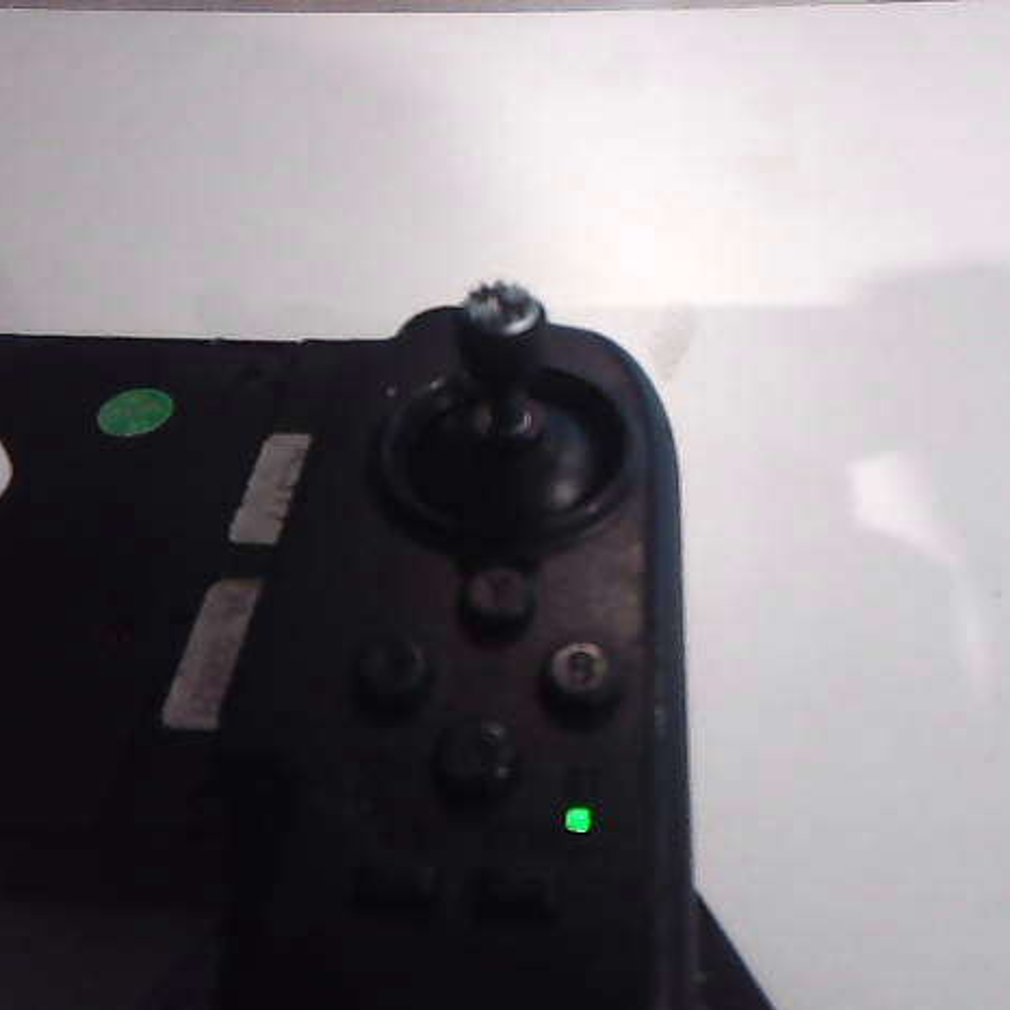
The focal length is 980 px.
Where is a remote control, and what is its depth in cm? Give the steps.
Position in the image: (451, 737)
Opposite edges: (239, 662), (681, 662)
Size in the image = 681 - 239 = 442 px
Physical size ≈ 4.4 cm
Distance = focal length * physical size / size in the image = 980 * 4.4 / 442 = 9.8 cm
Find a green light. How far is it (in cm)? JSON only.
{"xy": [577, 818], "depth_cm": 8.6}
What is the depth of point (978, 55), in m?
0.242
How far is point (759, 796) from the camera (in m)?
0.136
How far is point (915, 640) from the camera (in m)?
0.150
